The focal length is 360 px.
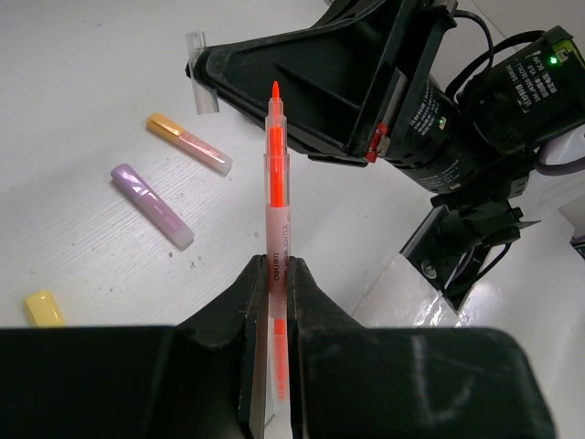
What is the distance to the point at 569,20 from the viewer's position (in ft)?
1.861

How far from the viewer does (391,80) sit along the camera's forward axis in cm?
17.6

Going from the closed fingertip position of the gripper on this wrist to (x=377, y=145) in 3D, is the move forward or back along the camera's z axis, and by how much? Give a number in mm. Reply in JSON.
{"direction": "forward", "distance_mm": 29}

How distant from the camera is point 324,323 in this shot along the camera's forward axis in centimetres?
8.1

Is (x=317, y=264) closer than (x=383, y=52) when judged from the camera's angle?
No

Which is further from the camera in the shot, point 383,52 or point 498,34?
point 498,34

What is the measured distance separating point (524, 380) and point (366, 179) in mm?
553

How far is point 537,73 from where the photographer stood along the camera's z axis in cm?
19.6

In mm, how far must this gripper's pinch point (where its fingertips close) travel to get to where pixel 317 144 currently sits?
69

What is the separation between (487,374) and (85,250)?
41.7 centimetres

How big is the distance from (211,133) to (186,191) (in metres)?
0.099

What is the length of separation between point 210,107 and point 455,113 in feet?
0.518

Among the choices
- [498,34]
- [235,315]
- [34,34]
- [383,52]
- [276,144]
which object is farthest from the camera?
[498,34]

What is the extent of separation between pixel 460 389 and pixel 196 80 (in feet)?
0.504

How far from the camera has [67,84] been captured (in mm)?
435

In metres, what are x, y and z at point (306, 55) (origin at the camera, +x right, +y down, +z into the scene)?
(0.006, -0.082, 0.172)

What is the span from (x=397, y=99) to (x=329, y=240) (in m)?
0.330

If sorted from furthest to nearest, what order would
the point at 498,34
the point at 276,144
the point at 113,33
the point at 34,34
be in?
the point at 498,34 > the point at 113,33 > the point at 34,34 > the point at 276,144

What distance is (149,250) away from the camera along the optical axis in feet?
1.312

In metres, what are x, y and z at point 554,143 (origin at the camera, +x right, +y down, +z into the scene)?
(0.188, -0.059, 0.256)

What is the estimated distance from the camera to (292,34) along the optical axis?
16.5 cm

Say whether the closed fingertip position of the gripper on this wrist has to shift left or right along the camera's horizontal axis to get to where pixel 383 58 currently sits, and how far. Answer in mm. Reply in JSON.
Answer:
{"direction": "right", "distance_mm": 51}

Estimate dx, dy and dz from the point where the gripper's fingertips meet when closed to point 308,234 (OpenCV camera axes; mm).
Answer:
(24, -3, 341)

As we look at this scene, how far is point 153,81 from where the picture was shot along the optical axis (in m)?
0.485

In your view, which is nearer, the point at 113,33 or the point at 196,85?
the point at 196,85

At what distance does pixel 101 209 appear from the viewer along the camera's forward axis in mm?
396

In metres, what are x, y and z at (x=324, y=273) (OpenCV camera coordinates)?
(0.039, 0.064, 0.478)
